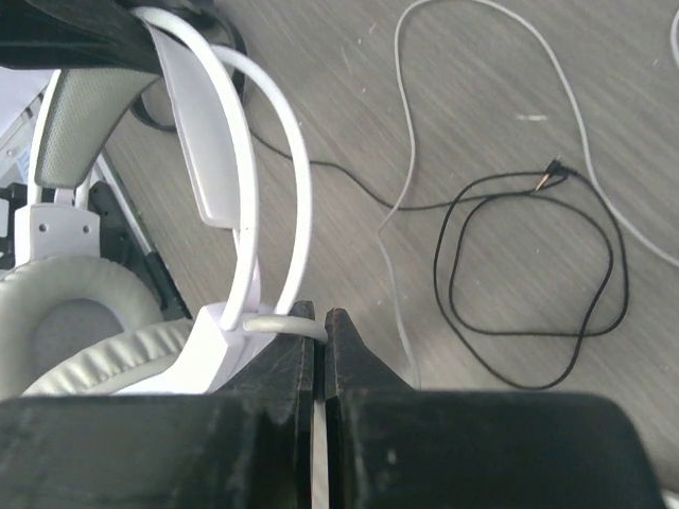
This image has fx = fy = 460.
* **lens-to-spot at pixel 123,172 distance (mm):** 567
* **lens-to-spot at pixel 536,37 distance (mm):** 401
* **lens-to-spot at pixel 617,64 distance (mm):** 372
* **lens-to-spot at pixel 651,354 distance (mm):** 329
* **lens-to-spot at pixel 603,186 distance (mm):** 360
